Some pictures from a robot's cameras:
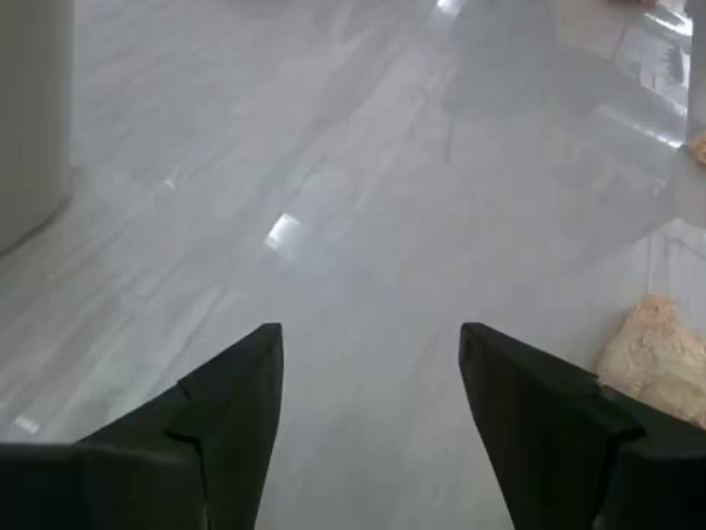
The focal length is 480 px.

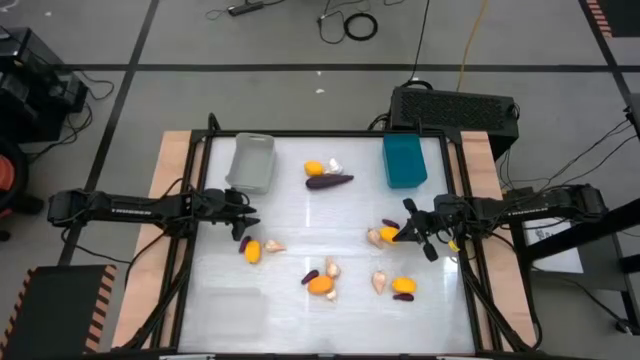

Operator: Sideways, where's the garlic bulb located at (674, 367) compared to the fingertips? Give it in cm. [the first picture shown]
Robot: 9.2 centimetres to the right.
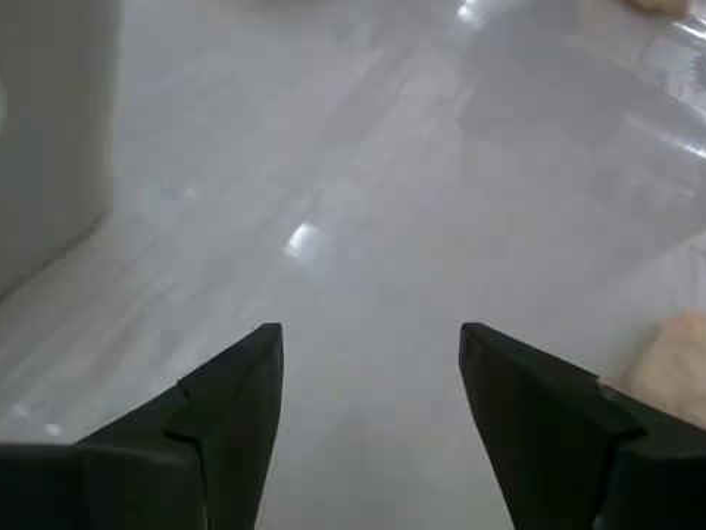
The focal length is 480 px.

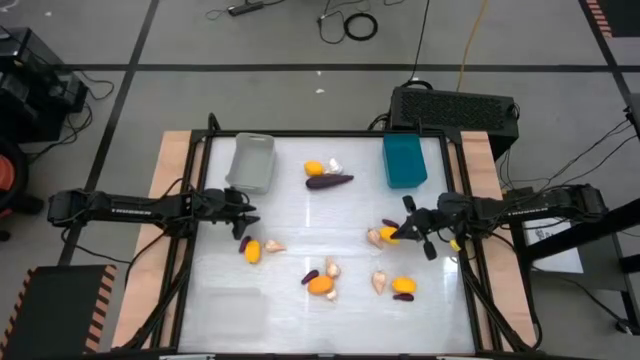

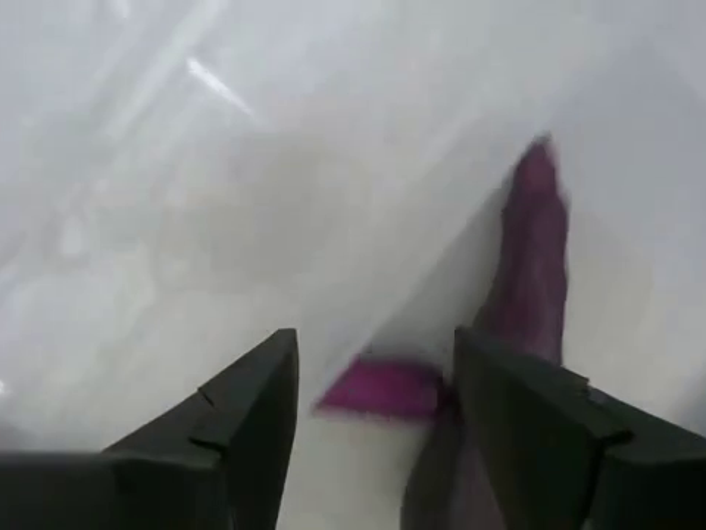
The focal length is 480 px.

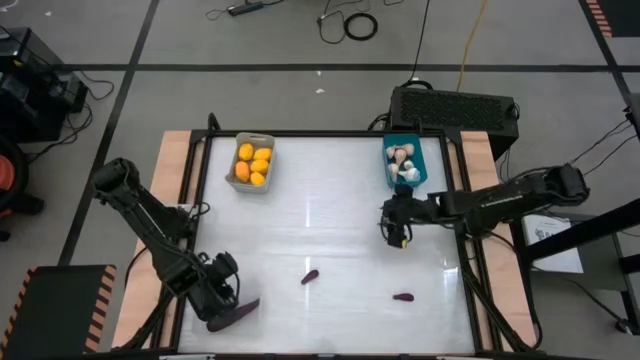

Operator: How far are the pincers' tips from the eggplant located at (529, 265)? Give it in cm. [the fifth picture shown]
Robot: 9.2 centimetres.
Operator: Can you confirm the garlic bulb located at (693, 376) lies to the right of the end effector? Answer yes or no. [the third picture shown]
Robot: Yes.
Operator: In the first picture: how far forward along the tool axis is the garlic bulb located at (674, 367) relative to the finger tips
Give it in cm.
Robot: 2.5 centimetres.
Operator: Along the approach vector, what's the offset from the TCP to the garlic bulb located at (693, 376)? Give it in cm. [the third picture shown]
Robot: 3.3 centimetres.
